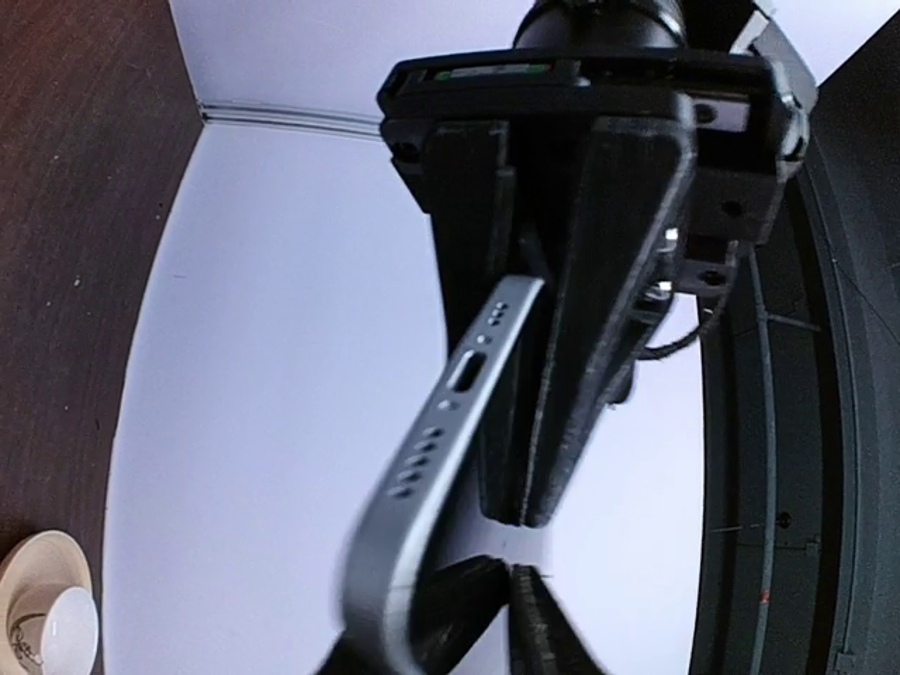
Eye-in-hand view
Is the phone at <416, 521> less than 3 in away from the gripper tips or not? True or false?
true
